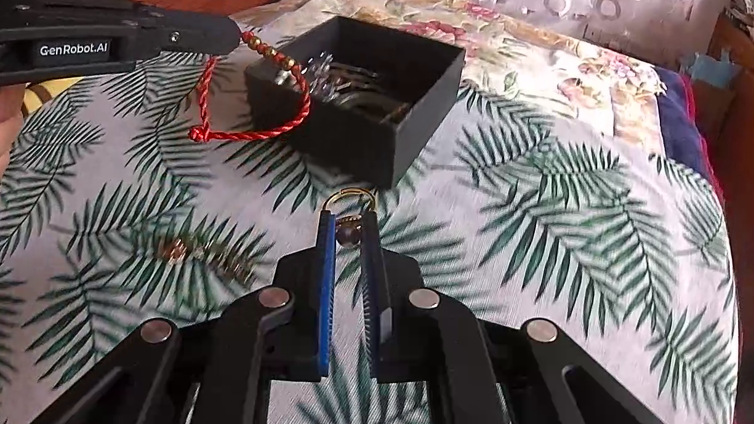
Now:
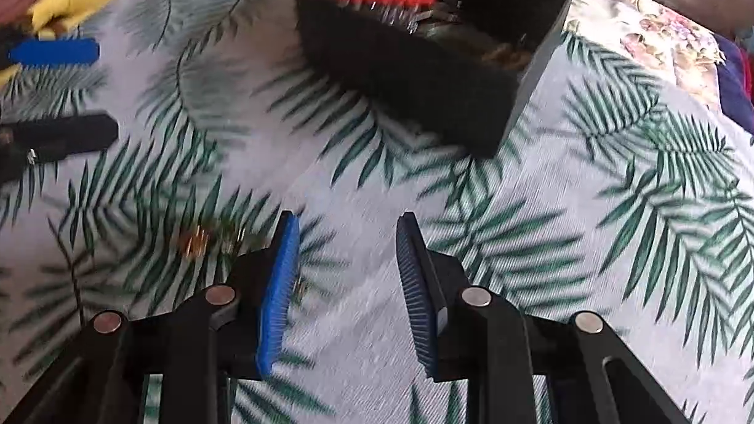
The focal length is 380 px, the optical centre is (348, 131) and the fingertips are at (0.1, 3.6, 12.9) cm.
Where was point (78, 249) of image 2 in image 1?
[84, 262]
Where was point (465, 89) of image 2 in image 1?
[366, 143]
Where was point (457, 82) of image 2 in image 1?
[360, 138]
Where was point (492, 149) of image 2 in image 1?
[389, 183]
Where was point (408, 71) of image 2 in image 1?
[324, 129]
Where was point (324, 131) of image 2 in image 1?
[268, 174]
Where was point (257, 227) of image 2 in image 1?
[220, 239]
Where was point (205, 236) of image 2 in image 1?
[183, 248]
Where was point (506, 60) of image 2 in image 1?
[396, 120]
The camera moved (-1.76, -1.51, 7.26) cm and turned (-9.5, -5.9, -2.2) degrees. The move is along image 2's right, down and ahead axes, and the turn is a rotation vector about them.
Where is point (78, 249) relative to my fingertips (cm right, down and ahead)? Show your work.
In image 1: (84, 262)
Lens distortion: too large to triangulate
Estimated depth ≈ 15.2 cm
Right of the camera ≈ -13.9 cm
Down from the camera ≈ 6.1 cm
Offset = (right, down, depth) − fingertips = (-13.9, 6.1, 15.2) − (0.1, 3.6, 12.9) = (-14.0, 2.5, 2.3) cm
Is that point where the fingertips would close? no
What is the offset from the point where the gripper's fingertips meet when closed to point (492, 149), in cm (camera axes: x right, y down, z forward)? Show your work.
In image 1: (389, 183)
Lens distortion: too large to triangulate
Estimated depth ≈ 17.2 cm
Right of the camera ≈ 6.9 cm
Down from the camera ≈ 0.8 cm
Offset = (right, down, depth) − fingertips = (6.9, 0.8, 17.2) − (0.1, 3.6, 12.9) = (6.8, -2.8, 4.3) cm
Is that point where the fingertips would close? no
